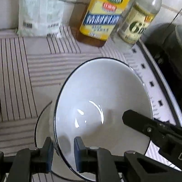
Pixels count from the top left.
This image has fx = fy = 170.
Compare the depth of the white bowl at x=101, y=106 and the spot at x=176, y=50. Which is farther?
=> The spot at x=176, y=50
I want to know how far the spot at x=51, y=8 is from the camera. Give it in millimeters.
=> About 305 mm
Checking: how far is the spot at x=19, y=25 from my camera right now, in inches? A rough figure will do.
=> About 13 in
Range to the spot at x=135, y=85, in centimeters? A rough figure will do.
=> About 17 cm
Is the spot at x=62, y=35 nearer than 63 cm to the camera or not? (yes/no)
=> Yes
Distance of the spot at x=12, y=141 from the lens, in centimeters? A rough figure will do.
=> About 23 cm
